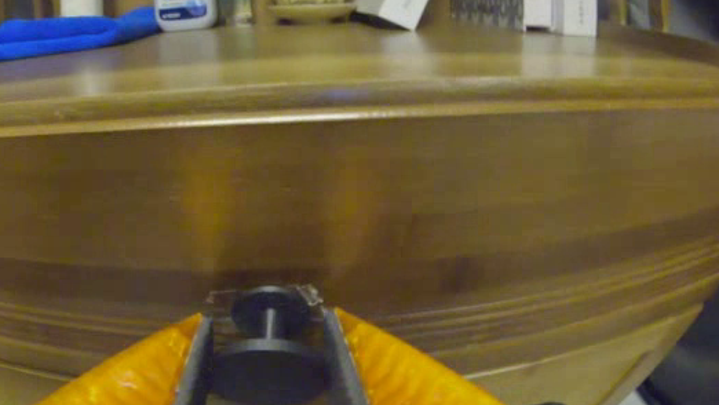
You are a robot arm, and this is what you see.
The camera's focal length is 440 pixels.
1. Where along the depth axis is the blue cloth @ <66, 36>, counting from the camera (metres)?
It's 0.273m away.
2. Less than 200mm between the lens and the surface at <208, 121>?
yes
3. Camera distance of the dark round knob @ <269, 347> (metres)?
About 0.114m.
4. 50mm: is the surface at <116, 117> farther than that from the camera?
yes
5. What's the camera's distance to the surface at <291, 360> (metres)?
Close to 0.115m.
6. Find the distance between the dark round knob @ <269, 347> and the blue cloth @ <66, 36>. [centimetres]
approx 32.6cm
